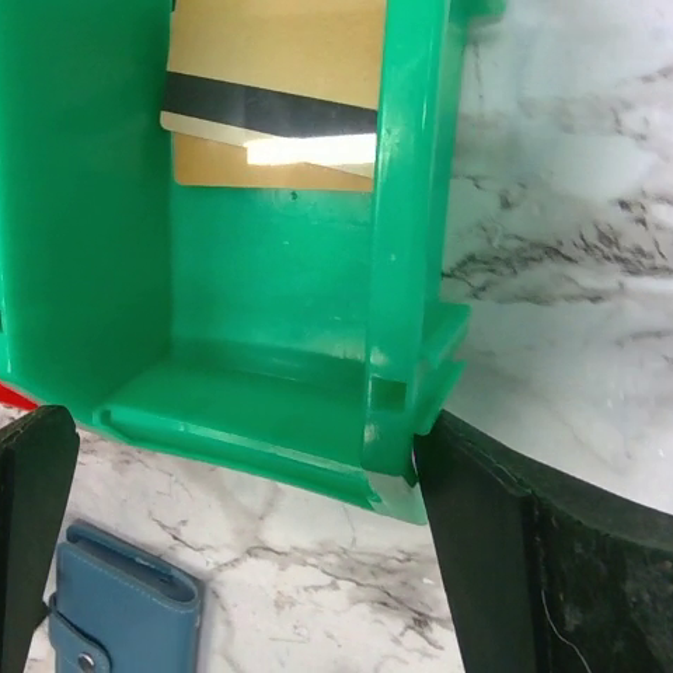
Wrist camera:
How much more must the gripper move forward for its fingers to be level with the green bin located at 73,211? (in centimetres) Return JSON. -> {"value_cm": 6}
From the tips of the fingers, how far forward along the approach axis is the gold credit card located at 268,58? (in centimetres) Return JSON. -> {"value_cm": 9}
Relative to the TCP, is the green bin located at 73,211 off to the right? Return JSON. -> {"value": false}
